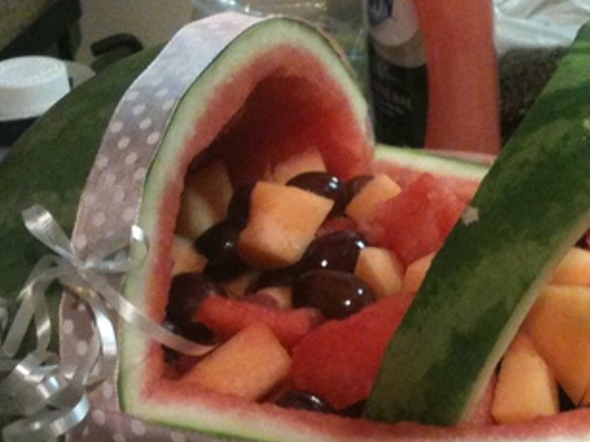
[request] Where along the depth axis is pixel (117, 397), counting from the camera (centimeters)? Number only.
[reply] 54
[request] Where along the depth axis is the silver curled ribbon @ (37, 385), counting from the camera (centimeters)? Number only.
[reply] 54
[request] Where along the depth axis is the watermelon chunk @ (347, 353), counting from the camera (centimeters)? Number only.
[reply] 56
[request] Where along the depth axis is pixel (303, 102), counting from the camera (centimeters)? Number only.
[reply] 66
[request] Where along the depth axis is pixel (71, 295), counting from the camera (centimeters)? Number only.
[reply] 55
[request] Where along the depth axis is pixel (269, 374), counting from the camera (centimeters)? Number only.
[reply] 57
